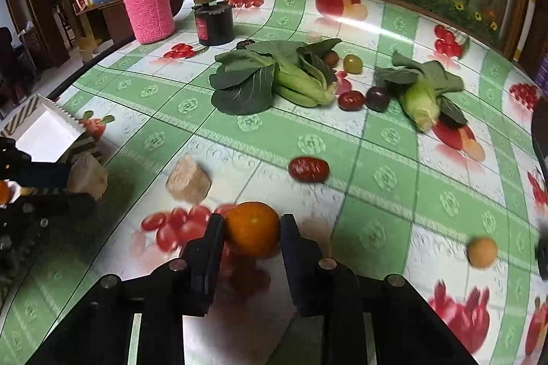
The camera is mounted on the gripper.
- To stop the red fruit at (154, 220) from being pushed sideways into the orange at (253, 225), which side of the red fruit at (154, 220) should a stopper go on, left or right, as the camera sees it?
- Right
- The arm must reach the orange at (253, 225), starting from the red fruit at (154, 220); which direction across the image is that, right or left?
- Right
